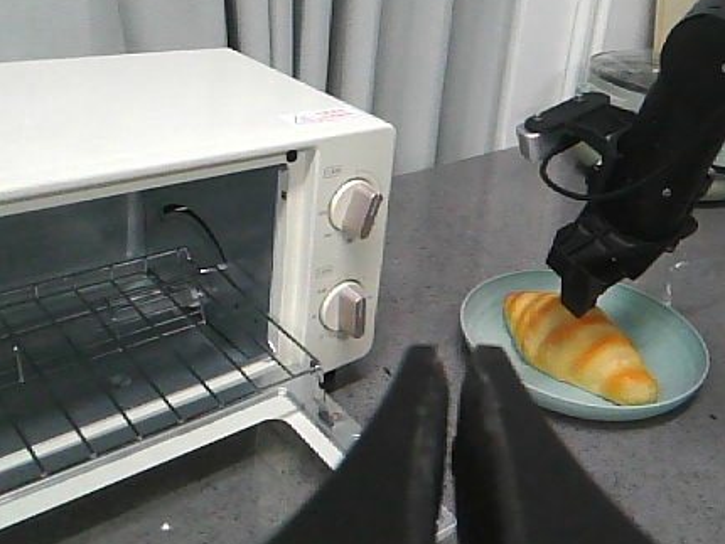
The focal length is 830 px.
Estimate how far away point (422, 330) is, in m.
0.692
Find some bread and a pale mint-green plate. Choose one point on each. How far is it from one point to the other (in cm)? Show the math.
Bread: at (585, 351), depth ≈ 62.8 cm
Pale mint-green plate: at (671, 347), depth ≈ 70.3 cm
Difference across the image ≈ 8.5 cm
Depth difference = 70.3 - 62.8 = 7.5 cm
Total distance = √(difference across the image² + depth difference²) = √(8.5² + 7.5²) = 11.3 cm
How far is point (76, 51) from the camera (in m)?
0.662
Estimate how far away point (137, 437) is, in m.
0.467
